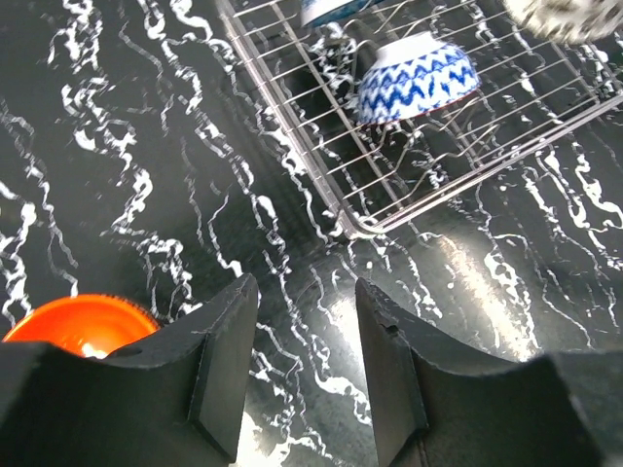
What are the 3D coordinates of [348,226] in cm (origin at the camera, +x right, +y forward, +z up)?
(3.7, 39.4, 1.1)

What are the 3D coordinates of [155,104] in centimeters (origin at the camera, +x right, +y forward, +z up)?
(-16.7, 40.1, 14.1)

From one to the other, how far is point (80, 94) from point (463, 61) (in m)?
0.378

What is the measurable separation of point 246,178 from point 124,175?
0.121 m

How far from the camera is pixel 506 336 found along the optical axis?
396 mm

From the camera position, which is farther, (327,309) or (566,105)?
(566,105)

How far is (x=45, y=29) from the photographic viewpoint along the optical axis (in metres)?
0.403

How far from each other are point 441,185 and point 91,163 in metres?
0.370

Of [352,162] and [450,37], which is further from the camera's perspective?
[450,37]

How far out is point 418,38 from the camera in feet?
1.070

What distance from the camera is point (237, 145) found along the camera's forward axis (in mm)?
403

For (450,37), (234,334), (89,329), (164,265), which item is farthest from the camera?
(450,37)

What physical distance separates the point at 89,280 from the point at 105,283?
0.015 metres

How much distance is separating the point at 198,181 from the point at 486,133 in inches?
13.27

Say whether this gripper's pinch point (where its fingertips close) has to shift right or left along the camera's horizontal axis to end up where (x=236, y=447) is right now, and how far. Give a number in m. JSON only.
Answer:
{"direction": "left", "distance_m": 0.021}

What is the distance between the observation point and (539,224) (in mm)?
433

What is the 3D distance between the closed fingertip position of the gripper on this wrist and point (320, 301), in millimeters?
232

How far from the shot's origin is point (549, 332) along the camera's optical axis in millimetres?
403

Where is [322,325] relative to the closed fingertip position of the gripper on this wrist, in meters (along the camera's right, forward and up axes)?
(0.011, 0.222, -0.067)

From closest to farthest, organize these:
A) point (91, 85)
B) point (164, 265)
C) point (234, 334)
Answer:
point (234, 334), point (164, 265), point (91, 85)

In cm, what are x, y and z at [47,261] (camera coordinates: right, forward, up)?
(-24.7, 34.8, -2.2)

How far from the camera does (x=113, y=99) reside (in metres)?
0.395

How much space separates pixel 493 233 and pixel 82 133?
449 millimetres

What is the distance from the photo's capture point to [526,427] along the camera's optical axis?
0.038m

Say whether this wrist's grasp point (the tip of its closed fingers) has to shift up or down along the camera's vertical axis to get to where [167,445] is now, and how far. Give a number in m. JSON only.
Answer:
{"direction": "down", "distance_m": 0.017}

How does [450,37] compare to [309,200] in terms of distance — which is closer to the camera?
[309,200]

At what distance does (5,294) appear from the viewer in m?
0.337
